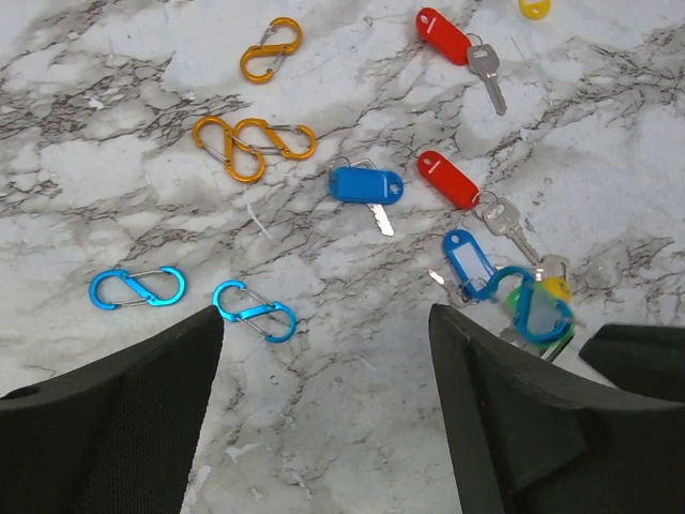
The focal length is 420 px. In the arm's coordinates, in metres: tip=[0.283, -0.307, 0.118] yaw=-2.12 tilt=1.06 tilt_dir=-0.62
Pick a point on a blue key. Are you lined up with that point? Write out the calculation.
Blue key: at (366, 184)
Going straight down, the gripper lands at: (310, 325)
Error right in the picture ≈ 0.033 m
Error up in the picture ≈ 0.087 m
Picture right, in the arm's axes = (cos(yaw), sin(yaw)) = (cos(-2.12), sin(-2.12)) = (-0.522, -0.853)
Picture up, in the arm's axes = (-sin(yaw), cos(yaw)) = (0.853, -0.522)
Move = error right * picture right + error up * picture up = 0.033 * (-0.522, -0.853) + 0.087 * (0.853, -0.522) = (0.057, -0.074) m
Target = tip + move = (0.283, -0.307) + (0.057, -0.074) = (0.340, -0.381) m
Length of the move = sqrt(0.057^2 + (-0.074)^2) = 0.093 m
Lined up (within 0.02 m)? 0.093 >= 0.02, so no
